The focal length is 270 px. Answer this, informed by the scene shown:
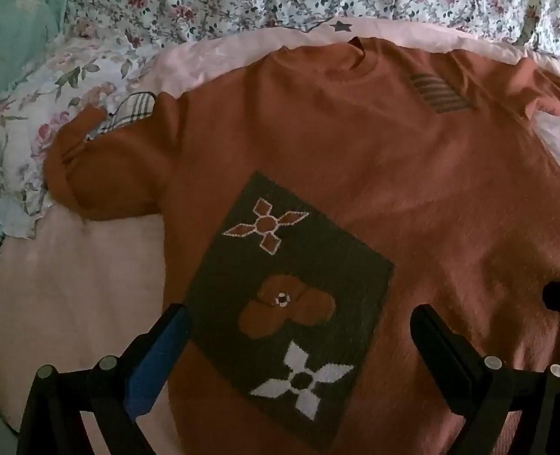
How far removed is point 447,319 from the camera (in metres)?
0.165

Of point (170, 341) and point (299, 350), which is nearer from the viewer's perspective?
point (170, 341)

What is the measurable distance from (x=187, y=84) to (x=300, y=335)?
411 millimetres

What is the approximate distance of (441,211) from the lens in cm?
21.6

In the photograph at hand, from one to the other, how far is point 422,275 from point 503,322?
9.0cm

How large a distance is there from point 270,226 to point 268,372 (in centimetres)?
12.3

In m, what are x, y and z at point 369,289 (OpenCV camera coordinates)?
(0.068, 0.047, 0.191)

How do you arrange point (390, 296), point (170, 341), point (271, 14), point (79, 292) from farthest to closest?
1. point (271, 14)
2. point (79, 292)
3. point (390, 296)
4. point (170, 341)

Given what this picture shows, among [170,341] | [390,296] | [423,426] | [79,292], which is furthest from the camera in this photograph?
[79,292]

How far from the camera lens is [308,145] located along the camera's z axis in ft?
0.912

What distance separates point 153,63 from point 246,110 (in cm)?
28.6

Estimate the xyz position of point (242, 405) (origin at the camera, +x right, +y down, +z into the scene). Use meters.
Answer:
(-0.029, 0.128, 0.159)

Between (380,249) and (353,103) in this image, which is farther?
(353,103)

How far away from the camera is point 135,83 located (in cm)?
40.7

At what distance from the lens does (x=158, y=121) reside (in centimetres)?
33.2

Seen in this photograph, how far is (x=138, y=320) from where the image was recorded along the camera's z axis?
0.214 m

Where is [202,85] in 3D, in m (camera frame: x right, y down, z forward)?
(-0.122, -0.217, 0.356)

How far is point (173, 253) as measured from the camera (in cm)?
24.2

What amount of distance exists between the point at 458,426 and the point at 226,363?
0.180 meters

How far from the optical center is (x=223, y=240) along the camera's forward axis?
0.774 ft

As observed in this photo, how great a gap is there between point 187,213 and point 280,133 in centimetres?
13.6

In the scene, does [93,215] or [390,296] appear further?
[93,215]

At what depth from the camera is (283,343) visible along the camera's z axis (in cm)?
18.0
